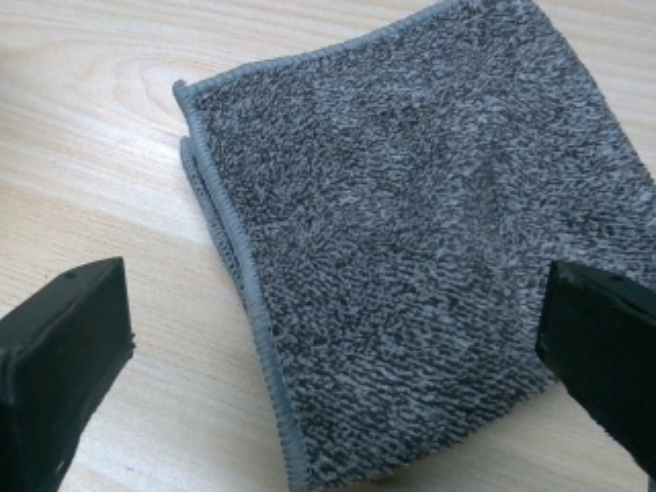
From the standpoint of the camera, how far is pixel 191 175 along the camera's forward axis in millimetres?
164

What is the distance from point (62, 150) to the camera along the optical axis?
0.178m

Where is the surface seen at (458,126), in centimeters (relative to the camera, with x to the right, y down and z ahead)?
(4.4, -4.0, 15.4)

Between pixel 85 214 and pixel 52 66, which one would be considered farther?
pixel 52 66

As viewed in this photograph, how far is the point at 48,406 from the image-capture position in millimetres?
62

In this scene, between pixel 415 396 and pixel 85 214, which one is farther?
pixel 85 214

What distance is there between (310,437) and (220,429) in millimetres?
44

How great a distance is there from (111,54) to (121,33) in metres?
0.013

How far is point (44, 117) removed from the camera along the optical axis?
7.24 inches

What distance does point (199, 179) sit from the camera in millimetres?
162

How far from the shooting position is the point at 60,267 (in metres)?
0.158

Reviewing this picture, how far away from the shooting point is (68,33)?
0.203 m

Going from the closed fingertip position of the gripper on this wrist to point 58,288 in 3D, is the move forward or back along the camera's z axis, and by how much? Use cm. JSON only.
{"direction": "back", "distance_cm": 3.9}

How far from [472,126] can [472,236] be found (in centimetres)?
4.2

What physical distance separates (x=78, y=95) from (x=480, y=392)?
19.6cm

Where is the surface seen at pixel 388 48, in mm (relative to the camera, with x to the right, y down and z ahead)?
(23, -77, 175)

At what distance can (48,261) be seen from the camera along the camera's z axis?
0.159m

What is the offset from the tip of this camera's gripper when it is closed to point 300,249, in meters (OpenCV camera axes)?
(-0.008, -0.005, 0.024)

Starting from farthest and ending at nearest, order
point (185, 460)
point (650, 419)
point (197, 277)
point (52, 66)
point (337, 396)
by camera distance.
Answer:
point (52, 66) > point (197, 277) > point (185, 460) > point (337, 396) > point (650, 419)

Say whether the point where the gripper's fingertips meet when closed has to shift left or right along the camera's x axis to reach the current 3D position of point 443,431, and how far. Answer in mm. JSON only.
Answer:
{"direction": "right", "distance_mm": 29}

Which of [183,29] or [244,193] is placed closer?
[244,193]

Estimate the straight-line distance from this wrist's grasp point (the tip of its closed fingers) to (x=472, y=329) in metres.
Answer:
0.042

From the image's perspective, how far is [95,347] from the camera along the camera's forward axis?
0.075 meters

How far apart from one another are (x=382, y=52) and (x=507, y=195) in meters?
0.073

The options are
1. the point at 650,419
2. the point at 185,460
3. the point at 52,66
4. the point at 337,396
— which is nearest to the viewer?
the point at 650,419

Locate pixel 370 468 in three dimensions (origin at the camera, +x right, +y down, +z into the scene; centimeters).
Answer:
(1.0, 5.4, 10.9)

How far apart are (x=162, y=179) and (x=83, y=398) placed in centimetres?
11.6
